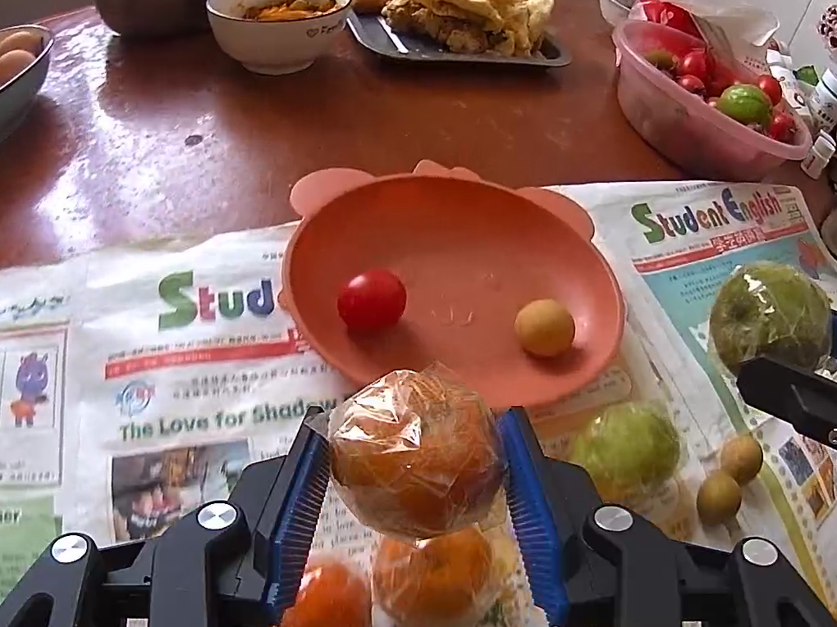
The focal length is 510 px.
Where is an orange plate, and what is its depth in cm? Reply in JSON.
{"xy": [479, 263], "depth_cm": 26.1}
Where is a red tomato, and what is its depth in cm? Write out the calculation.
Location: (372, 300)
Edges: (338, 314), (406, 289)
Size in pixels = sqrt((406 - 338)^2 + (314 - 289)^2) = 72 px
Physical size ≈ 3.0 cm
Depth = focal length * physical size / size in pixels = 510 * 3.0 / 72 = 21.2 cm
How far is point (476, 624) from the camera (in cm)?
15.8
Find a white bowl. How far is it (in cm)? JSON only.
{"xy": [282, 25], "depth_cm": 30.7}
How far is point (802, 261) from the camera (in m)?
0.332
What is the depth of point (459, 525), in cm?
10.2
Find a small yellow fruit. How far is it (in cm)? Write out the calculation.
Location: (545, 330)
Edges: (539, 299), (551, 360)
Size in pixels = sqrt((551 - 539)^2 + (360 - 299)^2) = 62 px
Physical size ≈ 2.8 cm
Depth = focal length * physical size / size in pixels = 510 * 2.8 / 62 = 23.0 cm
